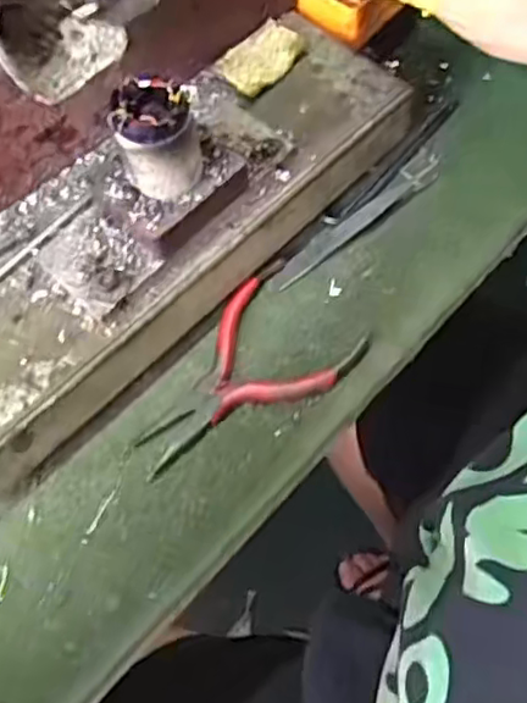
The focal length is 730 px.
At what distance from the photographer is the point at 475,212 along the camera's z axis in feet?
1.338

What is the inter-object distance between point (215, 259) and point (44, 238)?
8.4 centimetres

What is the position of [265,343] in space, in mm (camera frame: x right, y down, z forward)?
(1, -5, 383)

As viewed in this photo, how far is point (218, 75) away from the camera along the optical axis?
387 mm

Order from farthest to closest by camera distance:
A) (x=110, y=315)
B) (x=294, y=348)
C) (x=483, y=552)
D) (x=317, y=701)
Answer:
1. (x=317, y=701)
2. (x=294, y=348)
3. (x=110, y=315)
4. (x=483, y=552)

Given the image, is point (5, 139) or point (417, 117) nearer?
point (5, 139)

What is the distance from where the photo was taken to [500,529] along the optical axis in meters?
0.290

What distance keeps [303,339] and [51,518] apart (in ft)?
0.483

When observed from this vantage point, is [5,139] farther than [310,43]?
No

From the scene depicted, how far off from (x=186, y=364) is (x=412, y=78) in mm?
232

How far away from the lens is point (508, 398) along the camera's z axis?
58.4 cm

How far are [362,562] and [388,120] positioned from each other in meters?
0.623

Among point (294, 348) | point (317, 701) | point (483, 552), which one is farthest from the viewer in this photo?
point (317, 701)

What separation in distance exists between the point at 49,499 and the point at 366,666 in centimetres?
19.9

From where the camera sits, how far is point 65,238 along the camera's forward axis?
1.129ft

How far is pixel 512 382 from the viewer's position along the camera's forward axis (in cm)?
58.9

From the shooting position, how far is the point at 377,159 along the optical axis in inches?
16.49

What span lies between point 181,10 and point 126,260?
5.39 inches

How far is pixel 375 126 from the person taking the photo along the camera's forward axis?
37.8 cm

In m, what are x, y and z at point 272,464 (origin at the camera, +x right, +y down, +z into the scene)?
(0.004, 0.052, 0.361)

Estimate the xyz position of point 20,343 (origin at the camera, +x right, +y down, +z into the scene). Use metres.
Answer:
(-0.110, -0.005, 0.334)

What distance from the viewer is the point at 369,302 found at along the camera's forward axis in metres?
0.390

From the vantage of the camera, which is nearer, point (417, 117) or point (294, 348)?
point (294, 348)
